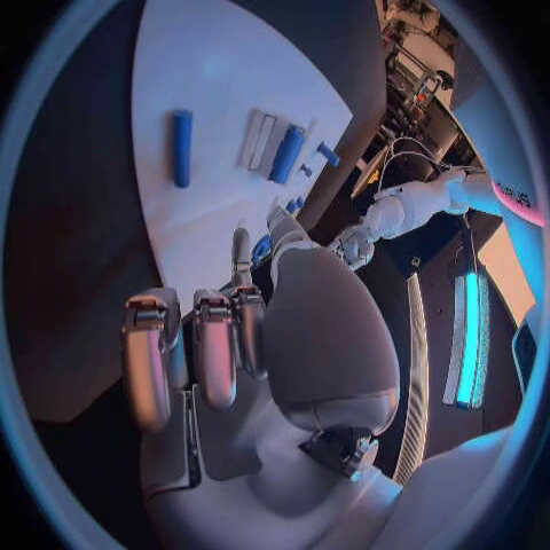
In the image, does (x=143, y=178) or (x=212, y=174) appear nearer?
(x=143, y=178)

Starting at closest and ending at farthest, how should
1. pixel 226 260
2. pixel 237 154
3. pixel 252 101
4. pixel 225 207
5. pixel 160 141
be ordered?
pixel 160 141 < pixel 252 101 < pixel 237 154 < pixel 225 207 < pixel 226 260

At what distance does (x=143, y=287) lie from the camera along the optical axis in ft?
0.52

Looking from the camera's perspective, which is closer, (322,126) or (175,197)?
(175,197)

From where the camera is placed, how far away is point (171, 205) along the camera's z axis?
0.13 meters

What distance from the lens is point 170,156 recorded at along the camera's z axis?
0.09 m

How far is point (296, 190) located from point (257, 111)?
0.21 metres

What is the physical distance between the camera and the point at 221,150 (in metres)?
0.13

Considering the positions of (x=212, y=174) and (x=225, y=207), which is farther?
(x=225, y=207)

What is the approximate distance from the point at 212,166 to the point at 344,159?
18.17 inches

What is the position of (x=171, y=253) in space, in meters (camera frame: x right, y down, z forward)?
(-0.124, -0.020, 0.167)

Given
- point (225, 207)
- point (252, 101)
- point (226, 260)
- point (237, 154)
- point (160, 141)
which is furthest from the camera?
point (226, 260)

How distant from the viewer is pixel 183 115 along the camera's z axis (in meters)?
0.07

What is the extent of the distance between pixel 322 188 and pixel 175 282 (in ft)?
1.51

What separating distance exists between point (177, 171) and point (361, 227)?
41.4 centimetres

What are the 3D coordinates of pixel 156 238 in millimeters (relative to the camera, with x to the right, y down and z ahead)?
(-122, -29, 135)

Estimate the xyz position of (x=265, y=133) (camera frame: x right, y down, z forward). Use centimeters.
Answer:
(-0.7, -11.7, 13.6)

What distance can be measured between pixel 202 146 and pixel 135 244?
0.10 metres

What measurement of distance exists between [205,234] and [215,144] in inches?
3.97

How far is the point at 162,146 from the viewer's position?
84mm

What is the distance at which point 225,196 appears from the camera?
177mm

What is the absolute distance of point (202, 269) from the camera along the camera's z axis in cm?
25.0

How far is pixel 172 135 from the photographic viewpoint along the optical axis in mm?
85
